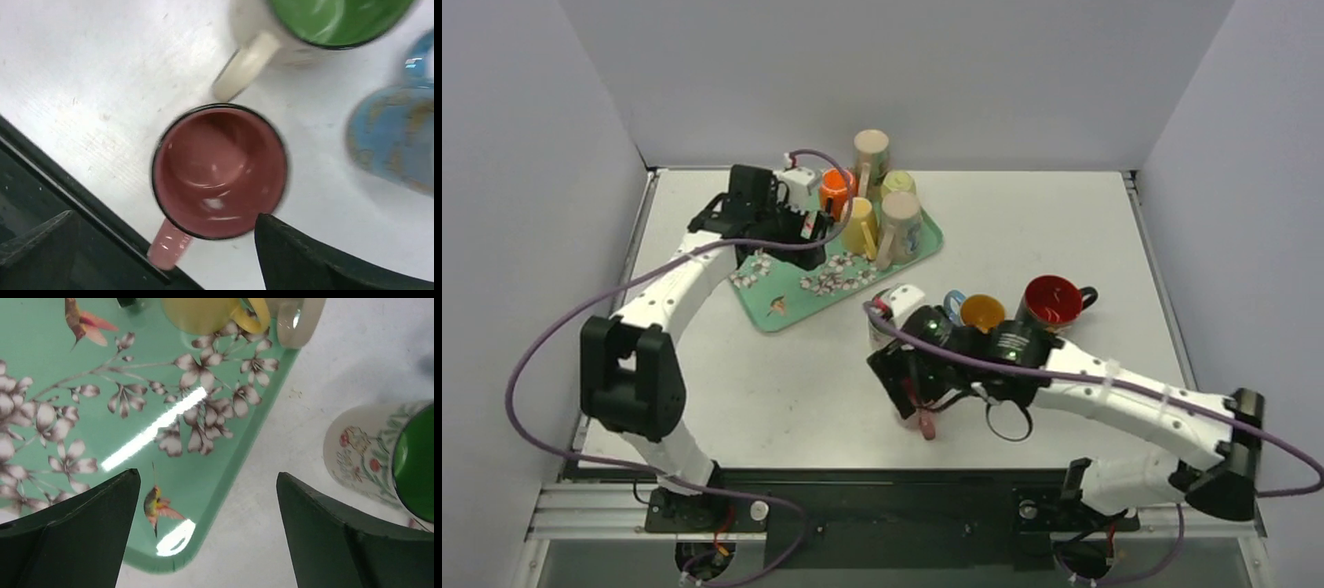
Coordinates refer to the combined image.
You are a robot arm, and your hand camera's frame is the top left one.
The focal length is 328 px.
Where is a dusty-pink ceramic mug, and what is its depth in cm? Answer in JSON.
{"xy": [219, 173], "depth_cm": 30.0}
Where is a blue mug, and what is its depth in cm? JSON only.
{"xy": [399, 137], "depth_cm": 23.0}
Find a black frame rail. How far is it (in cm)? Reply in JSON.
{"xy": [34, 171], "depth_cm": 33.0}
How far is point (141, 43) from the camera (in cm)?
30.0
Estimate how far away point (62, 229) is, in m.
0.124
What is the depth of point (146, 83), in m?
0.307
